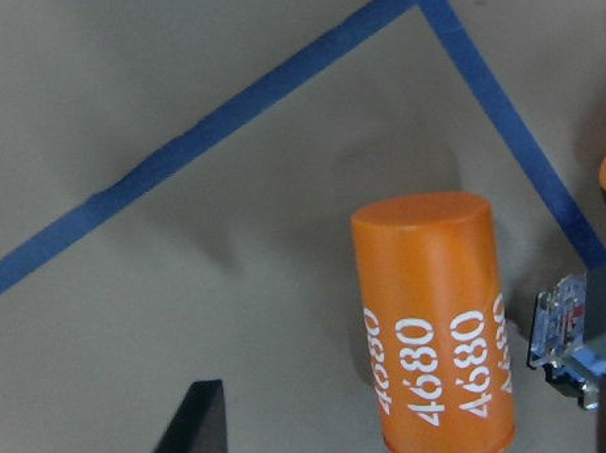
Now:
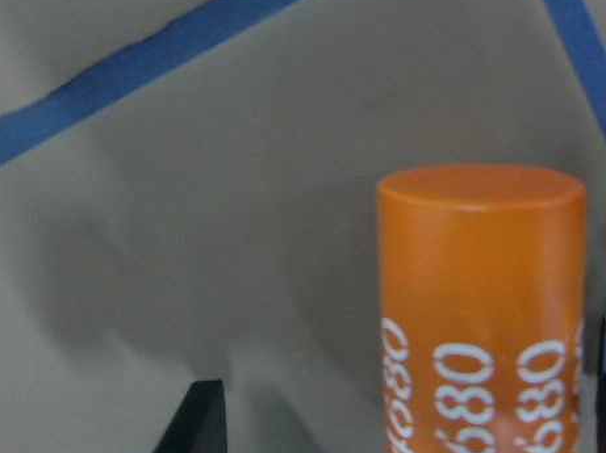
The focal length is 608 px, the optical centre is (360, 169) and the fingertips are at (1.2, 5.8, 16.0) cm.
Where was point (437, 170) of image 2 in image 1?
[396, 201]
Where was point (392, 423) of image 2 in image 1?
[376, 380]
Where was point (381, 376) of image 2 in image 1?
[367, 349]
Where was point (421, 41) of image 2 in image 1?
[375, 112]
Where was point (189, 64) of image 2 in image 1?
[217, 146]
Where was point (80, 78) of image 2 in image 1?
[144, 164]
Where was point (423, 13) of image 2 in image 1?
[375, 93]
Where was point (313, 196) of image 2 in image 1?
[311, 227]
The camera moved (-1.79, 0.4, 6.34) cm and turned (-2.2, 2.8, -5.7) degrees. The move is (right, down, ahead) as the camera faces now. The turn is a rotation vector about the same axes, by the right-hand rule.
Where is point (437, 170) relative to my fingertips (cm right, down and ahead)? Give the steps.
In image 1: (396, 201)
Lens distortion: small
With the camera's turn undone = (396, 201) rotated by (2.2, -2.8, 5.7) degrees = (364, 180)
Disparity in x = 364 - 437 = -73 px
Pixels from centre = 364 - 360 = 4 px
Depth = (focal length * move right - pixels from centre * move ahead) / disparity = (608 * (-1.79) - 4 * 6.34) / (-73) = (-1088.32 - 25.36) / (-73) = -1113.68 / (-73) = 15.3 cm
Right of the camera = (x - centre x) * depth / focal length = (437 - 360) * 15.3 / 608 = 1.9 cm
Down from the camera = (y - centre y) * depth / focal length = (170 - 169) * 15.3 / 608 = 0.0 cm
From the fingertips = (right, down, depth) - fingertips = (1.9, 0.0, 15.3) - (1.2, 5.8, 16.0) = (0.7, -5.8, -0.7) cm
Would the fingertips close on that exact spot? no
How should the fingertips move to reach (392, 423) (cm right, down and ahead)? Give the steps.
In image 1: (376, 380)
Lens distortion: small
With the camera's turn undone = (376, 380) rotated by (2.2, -2.8, 5.7) degrees = (327, 353)
Disparity in y = 353 - 423 = -70 px
Pixels from centre = 353 - 169 = 184 px
Depth = (focal length * move down - pixels from centre * move ahead) / disparity = (608 * 0.4 - 184 * 6.34) / (-70) = (243.2 - 1166.56) / (-70) = -923.36 / (-70) = 13.2 cm
Right of the camera = (x - centre x) * depth / focal length = (392 - 360) * 13.2 / 608 = 0.7 cm
Down from the camera = (y - centre y) * depth / focal length = (423 - 169) * 13.2 / 608 = 5.5 cm
From the fingertips = (right, down, depth) - fingertips = (0.7, 5.5, 13.2) - (1.2, 5.8, 16.0) = (-0.5, -0.3, -2.8) cm
Would the fingertips close on that exact spot? maybe
